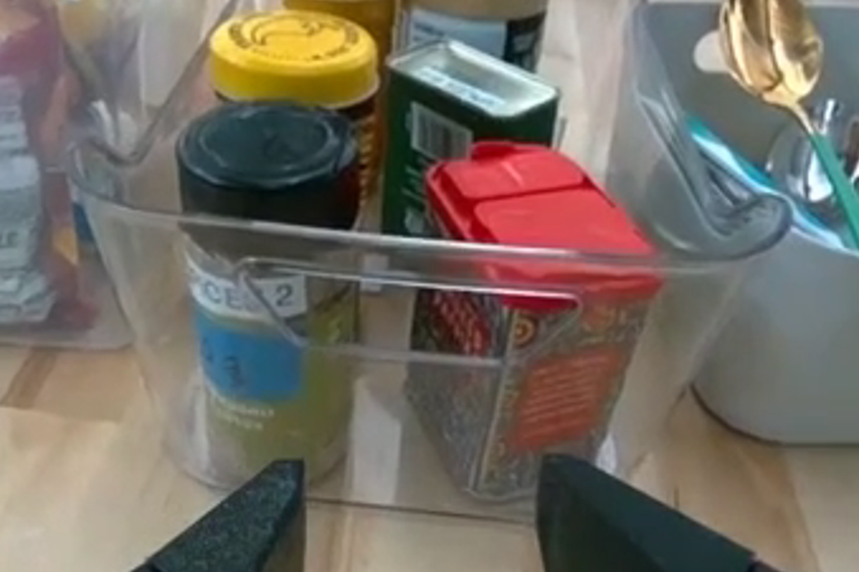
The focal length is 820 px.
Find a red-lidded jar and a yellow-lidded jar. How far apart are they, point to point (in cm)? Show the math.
Red-lidded jar: at (533, 216), depth ≈ 21.2 cm
Yellow-lidded jar: at (295, 56), depth ≈ 23.0 cm
Offset in the image plane ≈ 7.9 cm
Depth offset = 23.0 − 21.2 = 1.8 cm
Straight-line distance = √(offset in the image plane² + depth offset²) = √(7.9² + 1.8²) = 8.1 cm
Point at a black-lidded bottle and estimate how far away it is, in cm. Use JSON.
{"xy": [269, 148], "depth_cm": 19.4}
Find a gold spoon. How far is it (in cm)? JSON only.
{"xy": [771, 36], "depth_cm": 33.5}
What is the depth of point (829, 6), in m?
0.36
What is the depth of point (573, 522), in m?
0.09
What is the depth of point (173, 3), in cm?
29.8
